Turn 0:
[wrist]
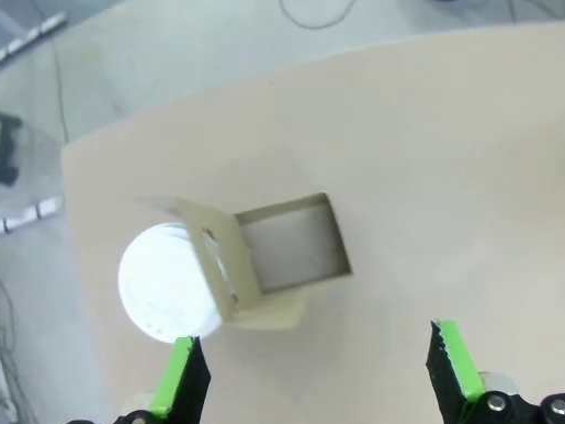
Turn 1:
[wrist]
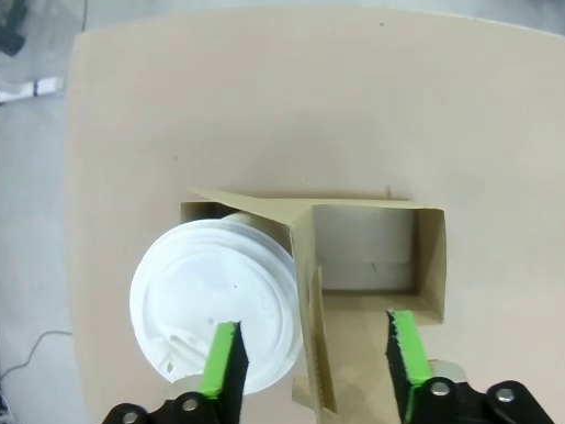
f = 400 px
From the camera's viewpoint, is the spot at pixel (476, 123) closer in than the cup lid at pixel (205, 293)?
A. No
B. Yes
A
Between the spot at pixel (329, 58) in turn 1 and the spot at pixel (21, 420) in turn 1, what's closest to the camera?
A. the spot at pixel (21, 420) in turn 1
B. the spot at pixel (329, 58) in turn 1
B
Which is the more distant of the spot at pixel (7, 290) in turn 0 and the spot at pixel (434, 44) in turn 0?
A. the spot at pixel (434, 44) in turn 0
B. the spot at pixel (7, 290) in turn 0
B
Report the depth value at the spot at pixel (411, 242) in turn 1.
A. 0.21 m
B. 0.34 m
B
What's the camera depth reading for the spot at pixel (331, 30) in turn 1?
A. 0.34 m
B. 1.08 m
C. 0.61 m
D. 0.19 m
A
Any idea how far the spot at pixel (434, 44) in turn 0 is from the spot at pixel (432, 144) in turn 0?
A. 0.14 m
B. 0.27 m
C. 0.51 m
A
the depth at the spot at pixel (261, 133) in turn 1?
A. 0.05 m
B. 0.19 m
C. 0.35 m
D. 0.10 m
C
